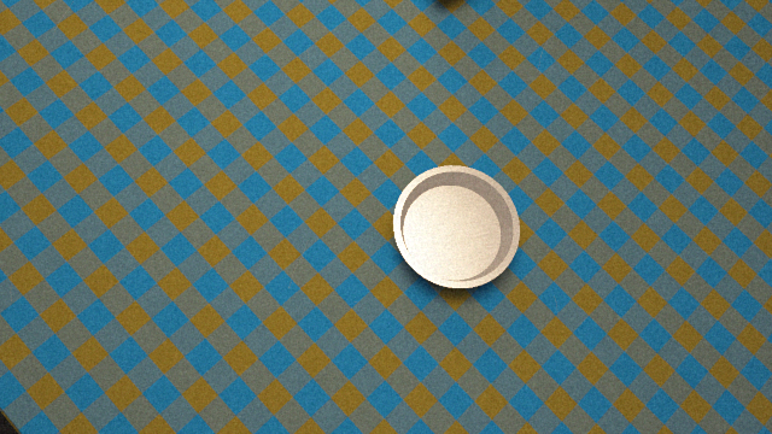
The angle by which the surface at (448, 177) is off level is 74 degrees.
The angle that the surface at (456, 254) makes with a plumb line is 90 degrees.
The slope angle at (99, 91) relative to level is 0 degrees.
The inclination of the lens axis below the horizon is 72 degrees.
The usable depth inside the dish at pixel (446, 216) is 1.5 cm.
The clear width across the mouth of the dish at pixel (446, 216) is 7.0 cm.
